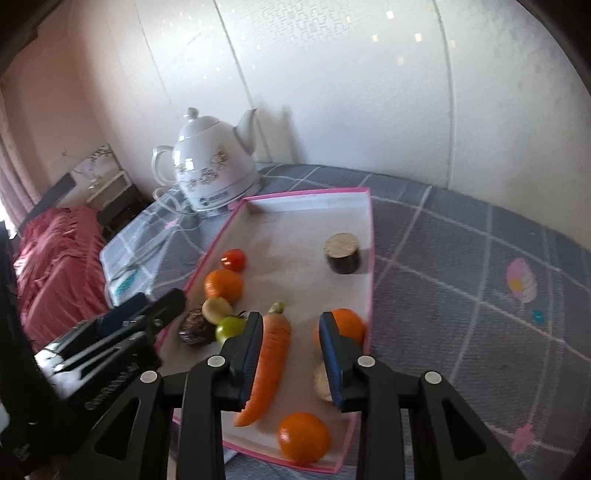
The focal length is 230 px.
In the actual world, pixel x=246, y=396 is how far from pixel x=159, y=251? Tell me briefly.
Around 15 in, point to point.

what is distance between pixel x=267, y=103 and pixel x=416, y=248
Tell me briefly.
Approximately 16 in.

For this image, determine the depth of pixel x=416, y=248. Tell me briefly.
Roughly 9 in.

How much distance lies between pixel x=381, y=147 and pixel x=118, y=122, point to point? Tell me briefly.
Roughly 69 in in a straight line.

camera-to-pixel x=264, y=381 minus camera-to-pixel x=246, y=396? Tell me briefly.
Roughly 3 in.

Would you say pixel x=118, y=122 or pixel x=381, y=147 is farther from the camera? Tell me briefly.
Pixel x=118, y=122 is further.

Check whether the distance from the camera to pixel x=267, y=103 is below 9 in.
no

